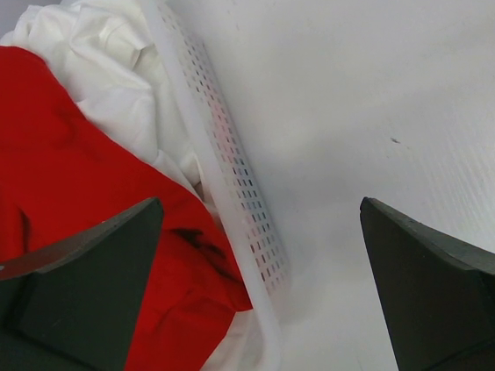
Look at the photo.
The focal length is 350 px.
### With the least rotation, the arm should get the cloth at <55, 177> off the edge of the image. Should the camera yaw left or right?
right

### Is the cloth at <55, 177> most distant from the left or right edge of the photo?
right

